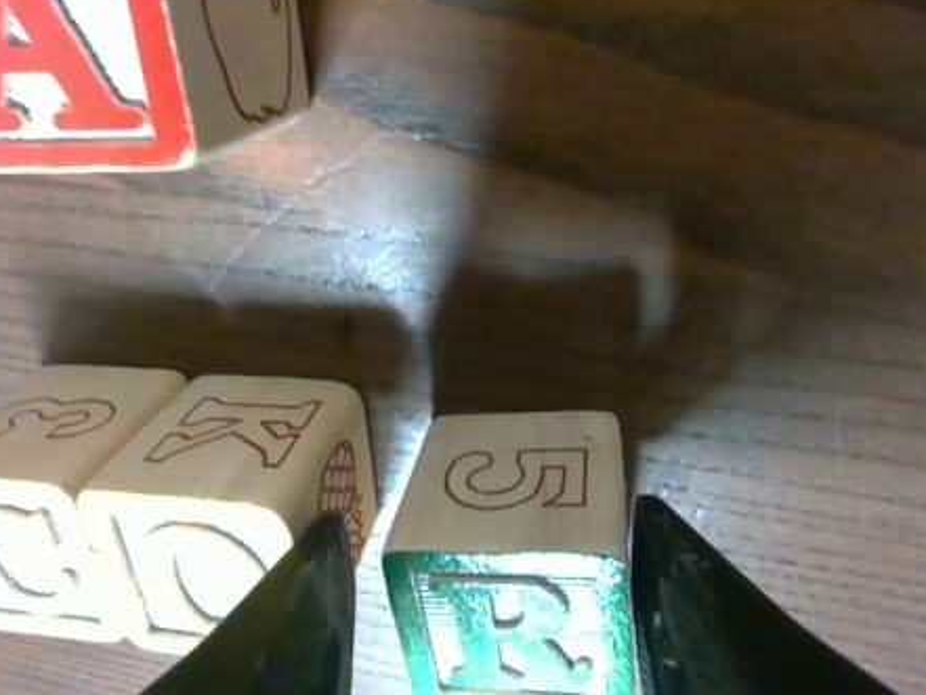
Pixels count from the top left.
Relative to the cube at column 103, row 51, the gripper is on the right.
Vertical direction of the block at column 509, row 530 from the cube at column 103, row 51 in the frame: down
In this photo, the way the cube at column 103, row 51 must go, left or right, to reach the block at column 509, row 530 is right.
